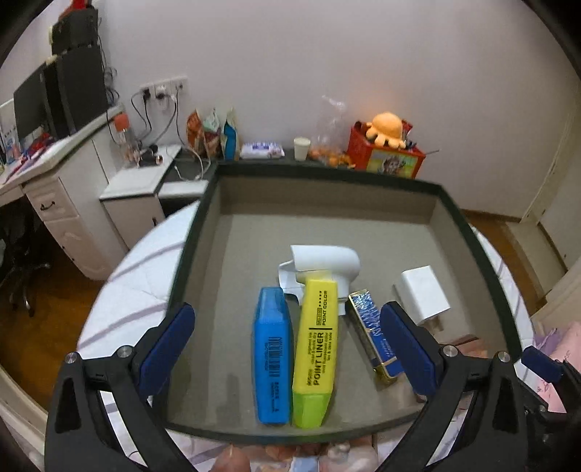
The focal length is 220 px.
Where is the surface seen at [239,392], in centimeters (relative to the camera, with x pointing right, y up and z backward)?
(-3.2, -11.0, -13.0)

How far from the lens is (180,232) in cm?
22.9

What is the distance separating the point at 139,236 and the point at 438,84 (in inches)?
67.18

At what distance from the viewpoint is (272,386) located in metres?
0.126

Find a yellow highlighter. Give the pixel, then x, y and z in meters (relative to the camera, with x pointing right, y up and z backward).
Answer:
(316, 352), at (0.019, -0.070, -0.124)

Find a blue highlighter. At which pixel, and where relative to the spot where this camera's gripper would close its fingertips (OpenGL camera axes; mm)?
(272, 356), offset (-8, -45, -7)

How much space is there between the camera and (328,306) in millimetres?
134

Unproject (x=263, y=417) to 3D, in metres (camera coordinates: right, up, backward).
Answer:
(-0.014, -0.118, -0.113)

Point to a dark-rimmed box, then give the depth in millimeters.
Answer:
(327, 171), 231 millimeters

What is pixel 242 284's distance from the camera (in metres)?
0.191

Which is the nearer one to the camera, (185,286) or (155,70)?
(185,286)

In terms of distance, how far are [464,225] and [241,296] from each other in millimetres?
253

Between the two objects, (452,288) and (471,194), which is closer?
(452,288)

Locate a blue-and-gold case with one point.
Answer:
[374, 338]

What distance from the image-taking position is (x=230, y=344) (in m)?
0.155

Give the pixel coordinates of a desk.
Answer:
(55, 163)

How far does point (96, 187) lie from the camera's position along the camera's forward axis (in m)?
0.674

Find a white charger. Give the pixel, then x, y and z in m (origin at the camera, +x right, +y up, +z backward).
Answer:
(423, 294), at (0.123, -0.049, -0.167)

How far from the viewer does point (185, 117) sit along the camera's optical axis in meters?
0.873

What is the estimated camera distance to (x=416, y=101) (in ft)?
2.765

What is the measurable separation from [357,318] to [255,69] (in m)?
1.000

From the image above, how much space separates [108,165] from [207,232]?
97.0 centimetres

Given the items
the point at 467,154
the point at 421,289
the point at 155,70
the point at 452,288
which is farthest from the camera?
the point at 467,154
